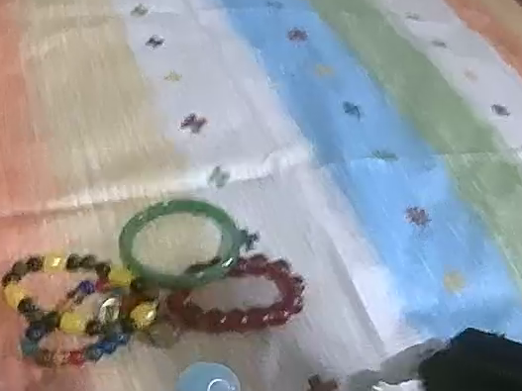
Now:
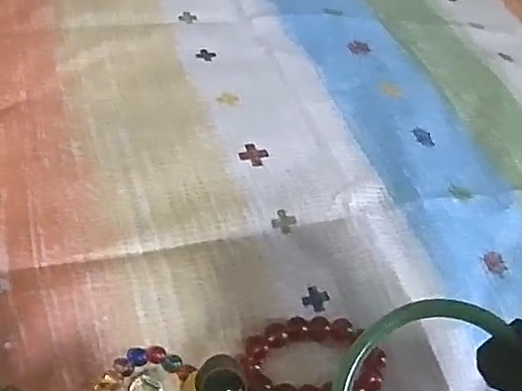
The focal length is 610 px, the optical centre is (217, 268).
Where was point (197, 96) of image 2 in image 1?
[144, 75]
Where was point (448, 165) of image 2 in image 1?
[374, 133]
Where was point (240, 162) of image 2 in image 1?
[181, 129]
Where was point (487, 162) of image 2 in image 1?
[413, 131]
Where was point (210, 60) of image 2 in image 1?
[158, 46]
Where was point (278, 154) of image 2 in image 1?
[216, 123]
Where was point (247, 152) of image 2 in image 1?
[188, 121]
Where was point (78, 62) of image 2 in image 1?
[40, 48]
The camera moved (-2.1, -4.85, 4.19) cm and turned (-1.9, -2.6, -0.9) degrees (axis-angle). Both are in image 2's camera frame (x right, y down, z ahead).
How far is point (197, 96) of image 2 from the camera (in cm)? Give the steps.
In image 1: (144, 75)
Lens distortion: too large to triangulate
Estimated depth ≈ 43.6 cm
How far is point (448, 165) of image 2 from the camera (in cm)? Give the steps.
In image 1: (374, 133)
Lens distortion: too large to triangulate
Estimated depth ≈ 43.5 cm
